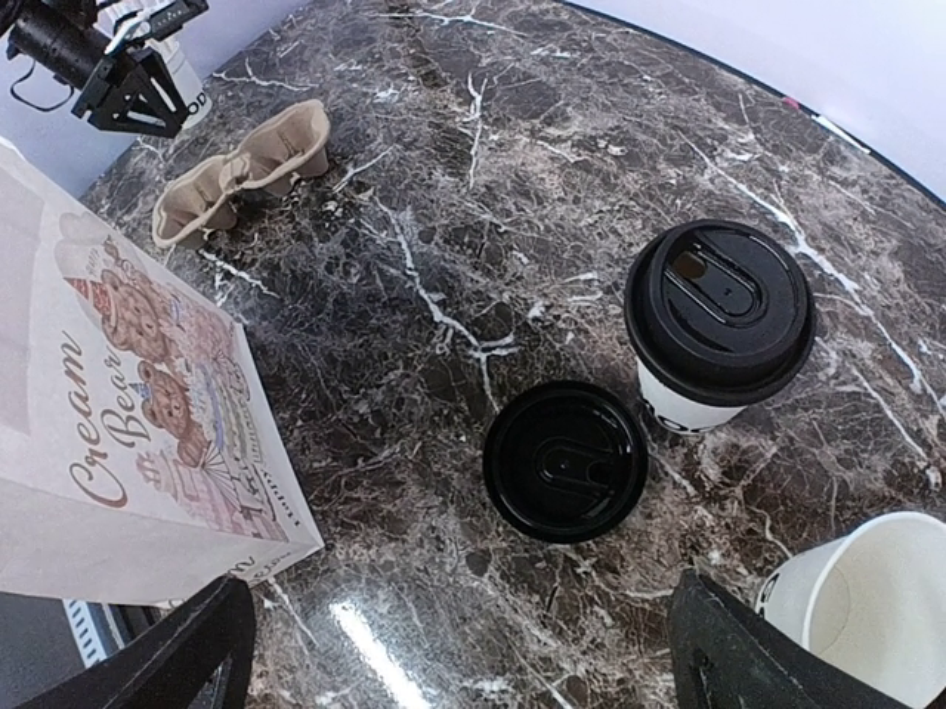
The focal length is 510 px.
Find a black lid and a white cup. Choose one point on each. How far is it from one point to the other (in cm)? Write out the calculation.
Black lid: at (566, 451), depth ≈ 28.0 cm
White cup: at (859, 598), depth ≈ 20.5 cm
Offset in the image plane ≈ 19.0 cm
Depth offset = 28.0 − 20.5 = 7.5 cm
Distance = √(offset in the image plane² + depth offset²) = √(19.0² + 7.5²) = 20.4 cm
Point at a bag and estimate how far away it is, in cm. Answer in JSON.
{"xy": [150, 486], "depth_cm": 18.8}
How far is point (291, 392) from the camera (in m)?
0.37
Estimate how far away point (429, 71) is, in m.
0.50
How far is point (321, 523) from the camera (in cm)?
32.3
